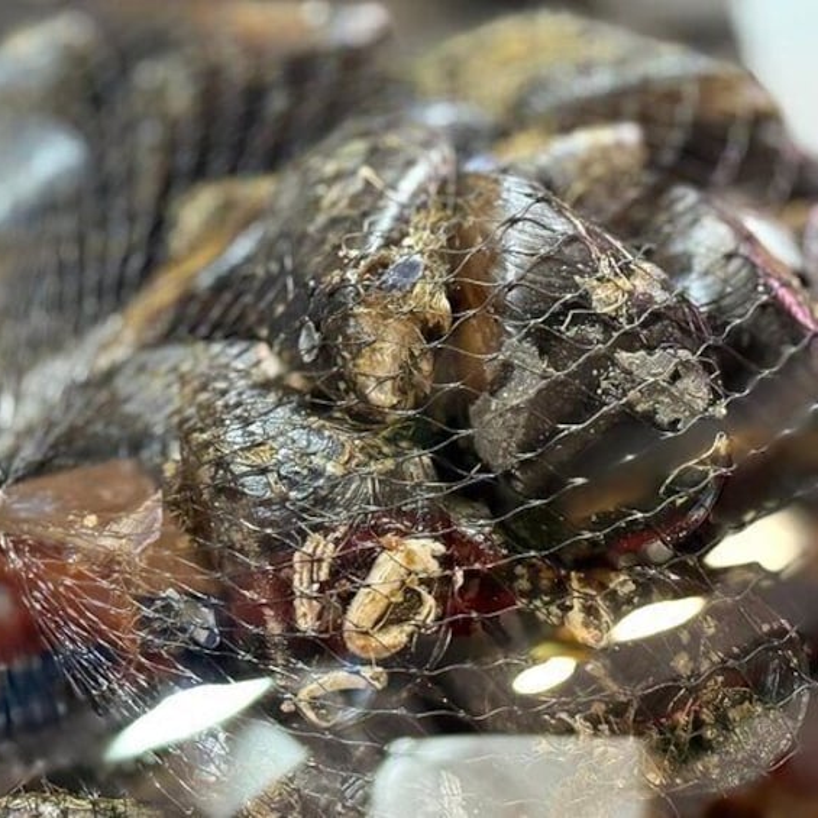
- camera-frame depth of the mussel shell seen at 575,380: 268 millimetres
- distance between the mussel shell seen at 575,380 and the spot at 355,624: 44 millimetres
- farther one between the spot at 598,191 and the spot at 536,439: the spot at 598,191
